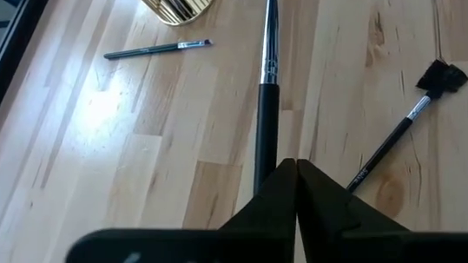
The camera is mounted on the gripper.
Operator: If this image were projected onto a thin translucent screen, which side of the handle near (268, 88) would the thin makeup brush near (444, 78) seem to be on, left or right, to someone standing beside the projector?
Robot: Right.
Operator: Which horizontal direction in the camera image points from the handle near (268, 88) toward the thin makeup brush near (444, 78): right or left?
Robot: Right.
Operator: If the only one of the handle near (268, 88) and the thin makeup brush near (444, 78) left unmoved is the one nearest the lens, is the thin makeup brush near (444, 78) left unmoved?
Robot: No.
